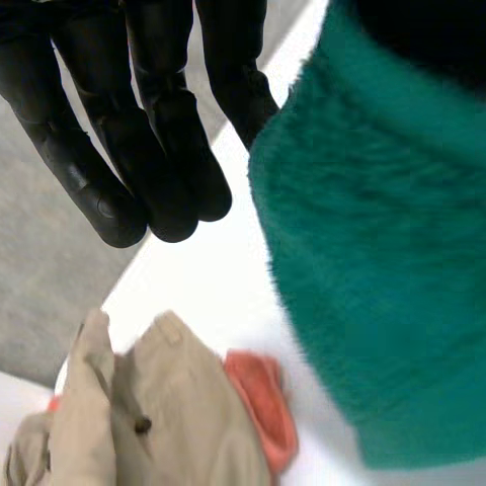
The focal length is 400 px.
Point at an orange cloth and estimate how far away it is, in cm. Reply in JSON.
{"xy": [261, 404], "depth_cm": 31.4}
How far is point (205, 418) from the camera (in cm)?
31.4
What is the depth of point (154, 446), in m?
0.329
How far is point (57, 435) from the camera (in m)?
0.327
